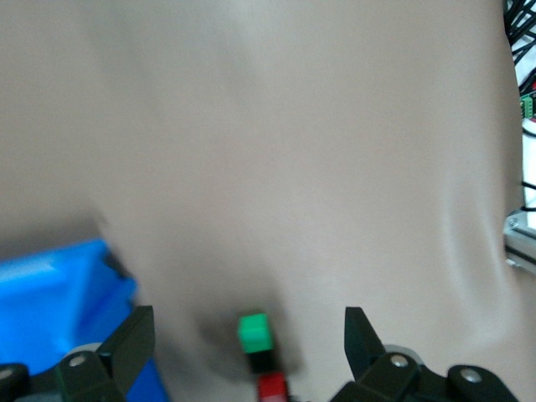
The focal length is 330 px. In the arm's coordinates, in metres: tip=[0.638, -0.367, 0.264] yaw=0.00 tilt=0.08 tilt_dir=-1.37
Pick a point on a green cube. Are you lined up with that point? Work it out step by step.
Green cube: pixel (255, 332)
Where the gripper would land: (258, 220)
Error right in the image: about -0.008 m
Error up in the image: about -0.141 m
Image right, in the arm's axes = (cos(yaw), sin(yaw)) = (cos(0.00), sin(0.00)) = (1.000, 0.000)
Image up, in the arm's axes = (-sin(yaw), cos(yaw)) = (0.000, 1.000)
Move = error right * image right + error up * image up = -0.008 * (1.000, 0.000) + (-0.141) * (0.000, 1.000) = (-0.008, -0.141) m
Goal = tip + move = (0.638, -0.367) + (-0.008, -0.141) = (0.630, -0.508) m
Length of the move = sqrt((-0.008)^2 + (-0.141)^2) = 0.141 m
Lined up (within 0.02 m)? 0.141 >= 0.02, so no
